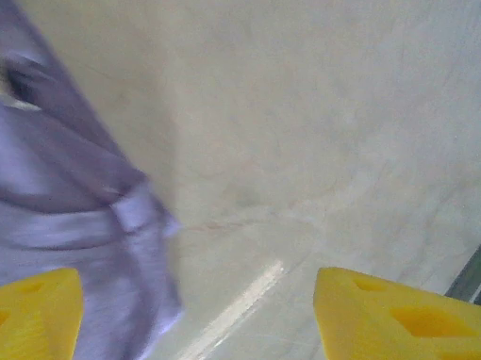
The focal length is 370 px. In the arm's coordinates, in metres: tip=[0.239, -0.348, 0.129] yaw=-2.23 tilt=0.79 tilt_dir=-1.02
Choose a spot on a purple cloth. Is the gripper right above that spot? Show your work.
Purple cloth: at (12, 193)
Going straight down, the gripper lands at: (124, 269)
Gap right in the picture ≈ -0.056 m
Gap up in the picture ≈ 0.035 m
Picture right, in the arm's axes = (cos(yaw), sin(yaw)) = (cos(-2.23), sin(-2.23)) = (-0.612, -0.790)
Picture up, in the arm's axes = (-sin(yaw), cos(yaw)) = (0.790, -0.612)
Move = gap right × picture right + gap up × picture up = -0.056 × (-0.612, -0.790) + 0.035 × (0.790, -0.612) = (0.062, 0.023) m
New position = tip + move = (0.239, -0.348) + (0.062, 0.023) = (0.301, -0.325) m
Distance to move = √(0.062² + 0.023²) = 0.066 m
Lined up (within 0.02 m)? 0.066 ≥ 0.02, so no
